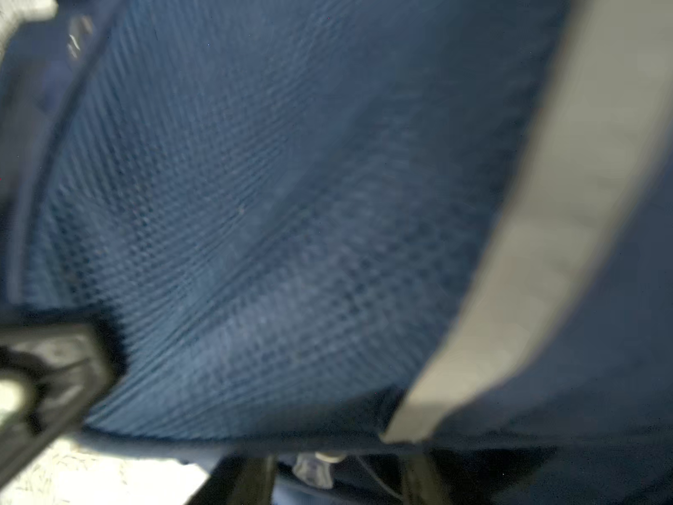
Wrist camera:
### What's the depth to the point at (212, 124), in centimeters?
Maybe 6.1 cm.

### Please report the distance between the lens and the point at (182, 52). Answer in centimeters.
I'd estimate 6.1 cm.

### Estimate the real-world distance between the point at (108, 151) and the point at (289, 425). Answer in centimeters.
It comes to 7.1 cm.

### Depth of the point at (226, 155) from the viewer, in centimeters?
The point at (226, 155) sits about 6.1 cm away.

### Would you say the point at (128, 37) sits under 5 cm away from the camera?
no

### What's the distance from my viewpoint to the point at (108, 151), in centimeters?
6.1 cm or so.

